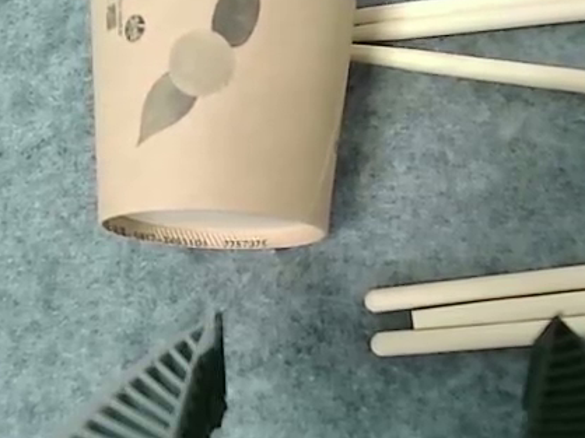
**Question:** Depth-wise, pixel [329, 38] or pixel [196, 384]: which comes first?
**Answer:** Pixel [196, 384].

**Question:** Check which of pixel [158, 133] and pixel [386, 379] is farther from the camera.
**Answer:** Pixel [386, 379].

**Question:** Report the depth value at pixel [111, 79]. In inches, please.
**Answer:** 4.9 inches.

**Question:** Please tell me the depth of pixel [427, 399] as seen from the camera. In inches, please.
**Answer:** 5.5 inches.

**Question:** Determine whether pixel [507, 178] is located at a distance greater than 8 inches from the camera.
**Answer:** No.

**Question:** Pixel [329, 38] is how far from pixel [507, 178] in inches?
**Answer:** 2.1 inches.

